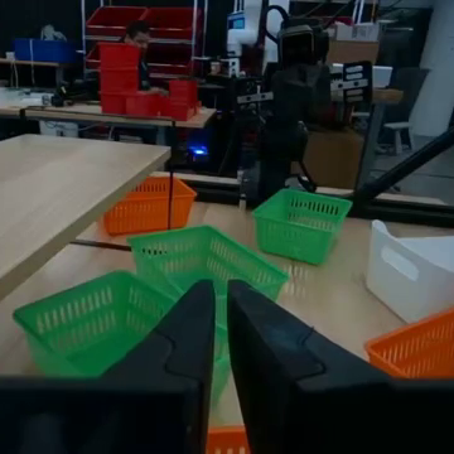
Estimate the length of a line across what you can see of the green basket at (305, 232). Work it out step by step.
True size ≈ 11.7 cm
Edges: (253, 213), (337, 233)
Size in the image = √((337 - 253)² + (233 - 213)²) = 86 px
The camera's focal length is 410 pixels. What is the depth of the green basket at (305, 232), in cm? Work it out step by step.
Depth = focal length · true size / size in the image = 410 · 11.7 / 86 = 55.8 cm
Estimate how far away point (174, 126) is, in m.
2.315
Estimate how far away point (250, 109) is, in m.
0.591
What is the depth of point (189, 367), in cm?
6.2
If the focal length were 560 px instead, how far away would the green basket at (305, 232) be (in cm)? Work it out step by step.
Depth = focal length · true size / size in the image = 560 · 11.7 / 86 = 76.2 cm
